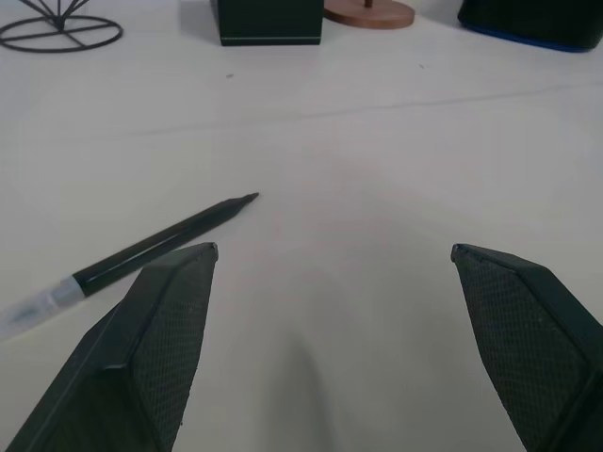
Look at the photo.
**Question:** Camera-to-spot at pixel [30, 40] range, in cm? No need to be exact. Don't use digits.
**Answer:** Thirty-eight centimetres

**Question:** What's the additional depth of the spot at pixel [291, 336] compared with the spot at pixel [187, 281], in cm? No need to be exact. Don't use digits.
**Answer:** Seven centimetres

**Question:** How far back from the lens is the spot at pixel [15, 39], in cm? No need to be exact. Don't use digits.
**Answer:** Thirty-seven centimetres

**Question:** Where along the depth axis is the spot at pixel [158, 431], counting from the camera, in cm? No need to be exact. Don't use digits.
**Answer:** Six centimetres

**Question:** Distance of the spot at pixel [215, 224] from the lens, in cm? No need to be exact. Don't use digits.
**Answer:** Twenty centimetres

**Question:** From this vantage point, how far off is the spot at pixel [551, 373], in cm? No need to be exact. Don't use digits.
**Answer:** Six centimetres

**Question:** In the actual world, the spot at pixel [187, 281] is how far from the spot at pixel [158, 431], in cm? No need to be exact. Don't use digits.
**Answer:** Three centimetres

